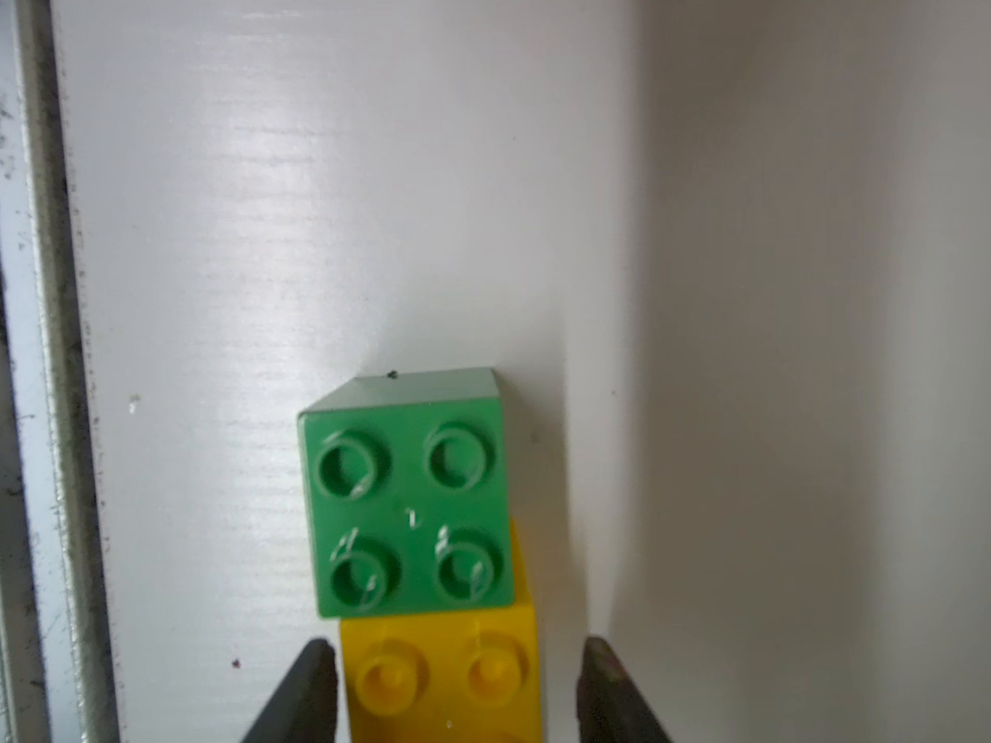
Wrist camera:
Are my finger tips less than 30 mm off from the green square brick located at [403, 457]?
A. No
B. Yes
A

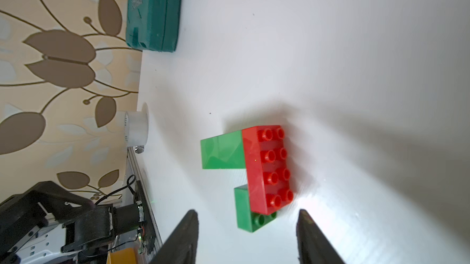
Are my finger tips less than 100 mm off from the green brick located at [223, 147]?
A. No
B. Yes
B

